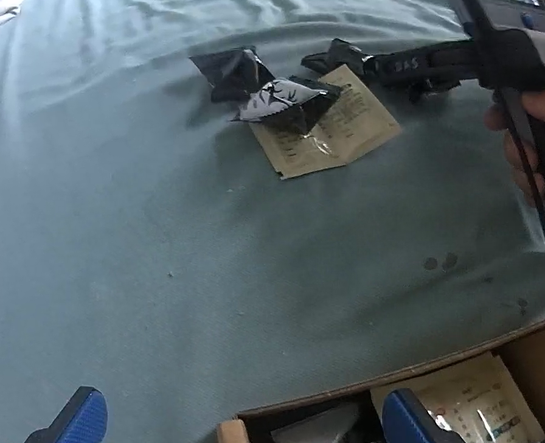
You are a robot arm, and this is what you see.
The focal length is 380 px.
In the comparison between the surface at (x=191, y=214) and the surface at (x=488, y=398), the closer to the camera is the surface at (x=488, y=398).
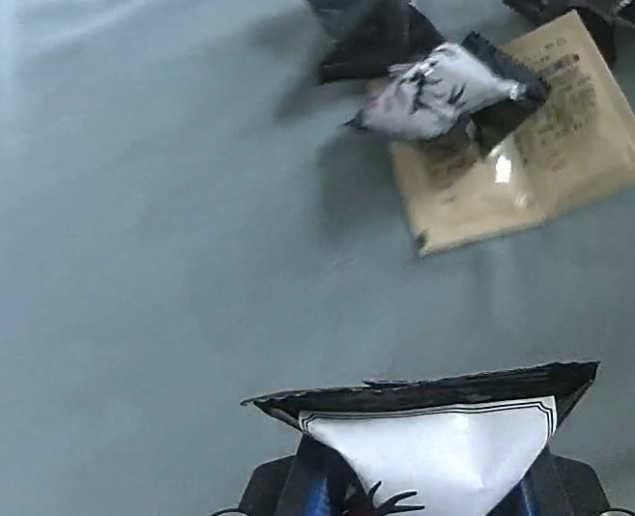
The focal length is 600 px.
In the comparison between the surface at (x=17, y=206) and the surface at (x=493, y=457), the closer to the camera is the surface at (x=493, y=457).
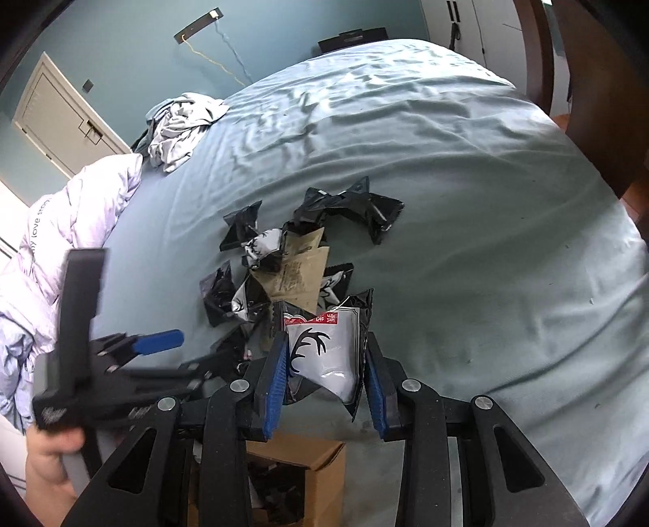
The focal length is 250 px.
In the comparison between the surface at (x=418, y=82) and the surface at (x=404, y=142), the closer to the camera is the surface at (x=404, y=142).
